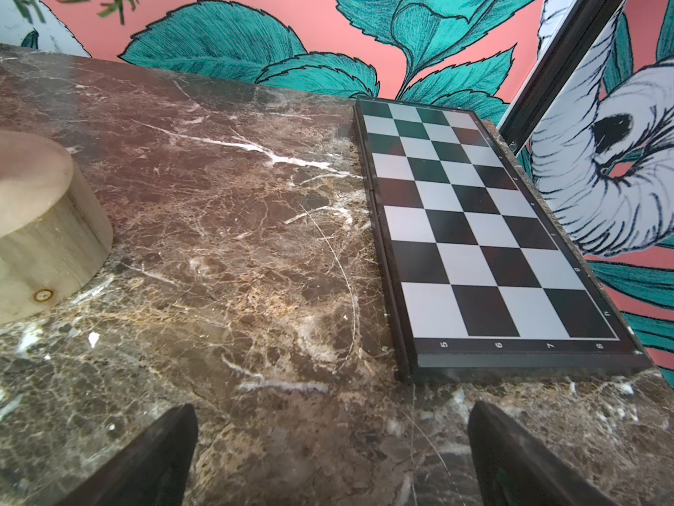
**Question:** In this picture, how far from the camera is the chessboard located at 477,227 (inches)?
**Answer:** 8.4 inches

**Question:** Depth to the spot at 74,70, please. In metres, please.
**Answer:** 0.312 metres

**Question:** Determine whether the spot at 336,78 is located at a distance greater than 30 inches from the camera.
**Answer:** no

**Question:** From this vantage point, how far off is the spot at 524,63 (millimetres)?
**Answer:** 390 millimetres

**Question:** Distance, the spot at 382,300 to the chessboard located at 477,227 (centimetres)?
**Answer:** 8.9 centimetres

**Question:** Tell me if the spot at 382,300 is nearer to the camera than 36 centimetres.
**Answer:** yes

